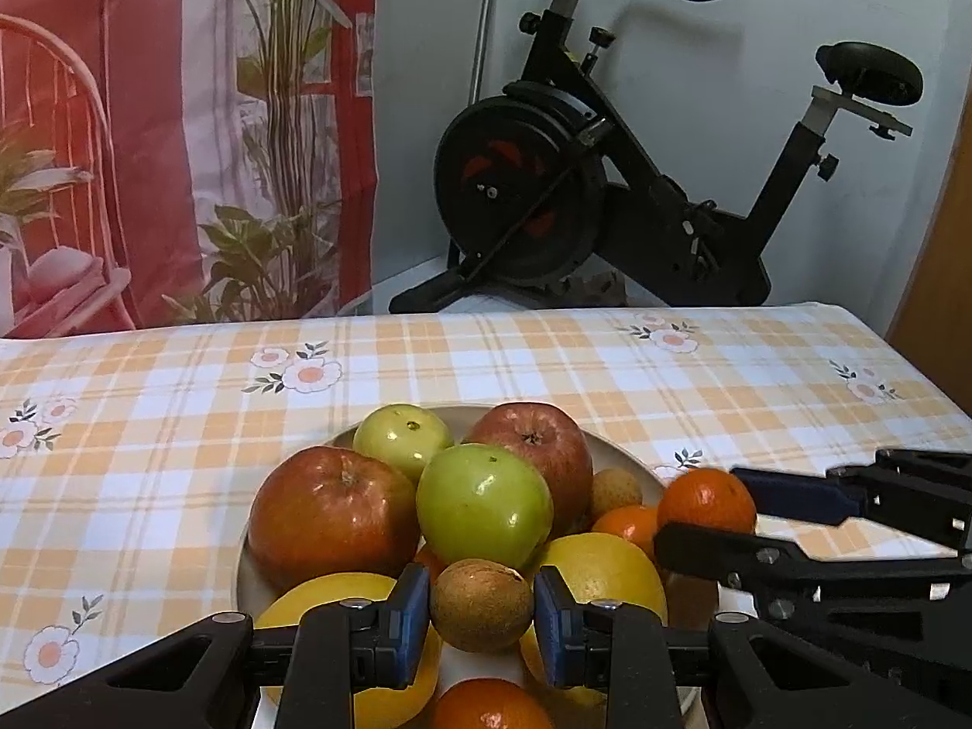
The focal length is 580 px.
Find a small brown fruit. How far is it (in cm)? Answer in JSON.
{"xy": [482, 605], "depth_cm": 13.9}
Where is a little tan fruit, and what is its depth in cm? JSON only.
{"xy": [617, 490], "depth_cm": 25.8}
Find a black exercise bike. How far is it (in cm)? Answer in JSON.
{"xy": [614, 187], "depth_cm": 115.2}
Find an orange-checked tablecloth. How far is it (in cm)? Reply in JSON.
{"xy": [103, 459], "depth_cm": 28.7}
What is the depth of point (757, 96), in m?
1.047
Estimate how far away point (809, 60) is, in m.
0.921
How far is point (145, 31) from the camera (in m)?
0.433
